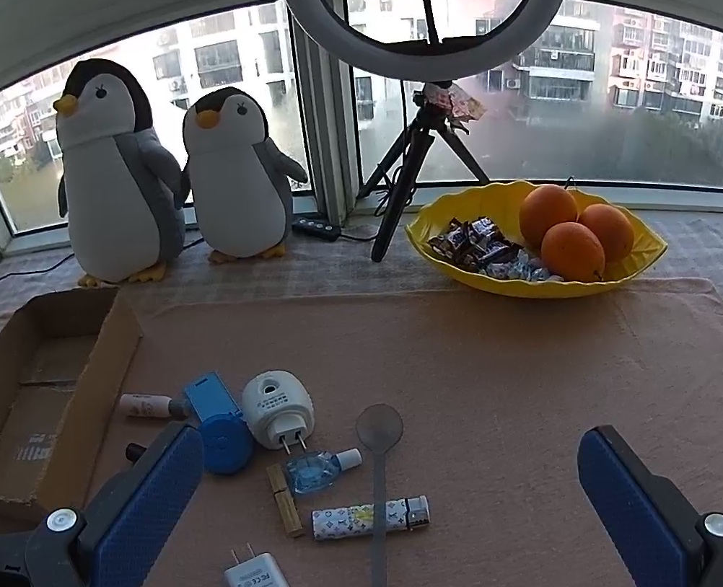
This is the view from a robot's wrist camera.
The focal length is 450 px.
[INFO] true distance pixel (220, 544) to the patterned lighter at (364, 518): 4.3 inches.
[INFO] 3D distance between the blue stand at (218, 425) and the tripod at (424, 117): 14.7 inches.
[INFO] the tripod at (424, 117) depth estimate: 18.2 inches.
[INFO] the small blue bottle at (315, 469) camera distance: 12.3 inches.
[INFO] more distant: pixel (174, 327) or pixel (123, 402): Pixel (174, 327).
